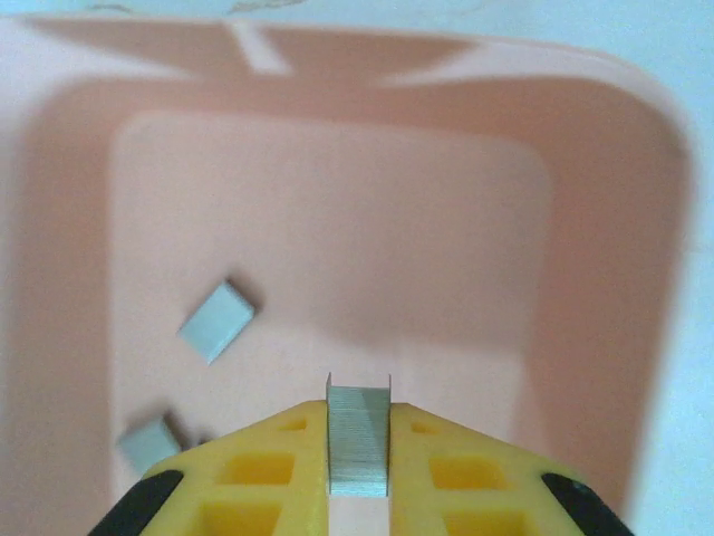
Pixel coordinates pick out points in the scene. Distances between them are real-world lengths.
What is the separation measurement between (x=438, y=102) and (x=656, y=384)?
62 mm

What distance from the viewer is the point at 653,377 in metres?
0.069

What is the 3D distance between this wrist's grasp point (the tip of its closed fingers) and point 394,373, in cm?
2.6

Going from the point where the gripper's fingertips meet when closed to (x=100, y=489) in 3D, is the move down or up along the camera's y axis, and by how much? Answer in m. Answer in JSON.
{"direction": "down", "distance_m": 0.032}

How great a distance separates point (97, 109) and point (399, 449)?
3.99 inches

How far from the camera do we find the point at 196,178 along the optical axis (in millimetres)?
113

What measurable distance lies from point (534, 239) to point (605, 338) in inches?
1.27

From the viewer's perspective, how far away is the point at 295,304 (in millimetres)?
116

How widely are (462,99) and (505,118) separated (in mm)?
12

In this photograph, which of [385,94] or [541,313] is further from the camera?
[541,313]

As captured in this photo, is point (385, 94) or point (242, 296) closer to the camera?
point (385, 94)

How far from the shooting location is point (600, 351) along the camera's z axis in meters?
0.083

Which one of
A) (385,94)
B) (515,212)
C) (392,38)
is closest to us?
(392,38)

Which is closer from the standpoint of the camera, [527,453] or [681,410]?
[527,453]

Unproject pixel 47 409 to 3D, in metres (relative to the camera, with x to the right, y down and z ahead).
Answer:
(-0.076, 0.035, 0.107)

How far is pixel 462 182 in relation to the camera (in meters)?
0.106

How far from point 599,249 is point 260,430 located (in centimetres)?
7.3

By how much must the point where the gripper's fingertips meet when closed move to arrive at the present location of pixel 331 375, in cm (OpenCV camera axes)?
(-0.8, -0.4, 2.5)

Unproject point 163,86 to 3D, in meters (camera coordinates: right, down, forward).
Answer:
(-0.043, -0.041, 0.098)

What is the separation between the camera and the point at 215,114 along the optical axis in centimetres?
10.9

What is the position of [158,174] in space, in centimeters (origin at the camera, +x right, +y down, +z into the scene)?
(-5.1, -2.4, 11.4)

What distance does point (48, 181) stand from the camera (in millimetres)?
99

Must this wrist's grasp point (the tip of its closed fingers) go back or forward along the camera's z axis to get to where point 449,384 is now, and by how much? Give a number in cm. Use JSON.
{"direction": "forward", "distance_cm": 2.2}

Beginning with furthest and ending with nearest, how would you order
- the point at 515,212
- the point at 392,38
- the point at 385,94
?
the point at 515,212
the point at 385,94
the point at 392,38

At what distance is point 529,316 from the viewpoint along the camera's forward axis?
11.0 centimetres

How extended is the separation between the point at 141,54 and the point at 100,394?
0.311ft

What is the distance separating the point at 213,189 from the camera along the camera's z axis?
4.46 inches
